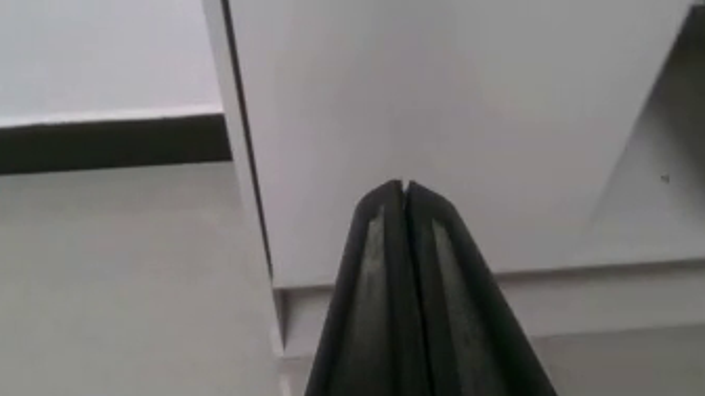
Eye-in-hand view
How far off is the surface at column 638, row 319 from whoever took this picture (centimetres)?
Approximately 57.2 cm.

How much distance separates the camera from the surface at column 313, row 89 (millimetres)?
Approximately 324 mm.

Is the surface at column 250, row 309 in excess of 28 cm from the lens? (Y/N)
Y.

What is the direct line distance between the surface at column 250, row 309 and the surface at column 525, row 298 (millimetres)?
Approximately 231 mm.

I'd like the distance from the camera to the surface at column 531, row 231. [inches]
Approximately 17.1 in.

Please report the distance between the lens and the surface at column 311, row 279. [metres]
Approximately 0.448 m.

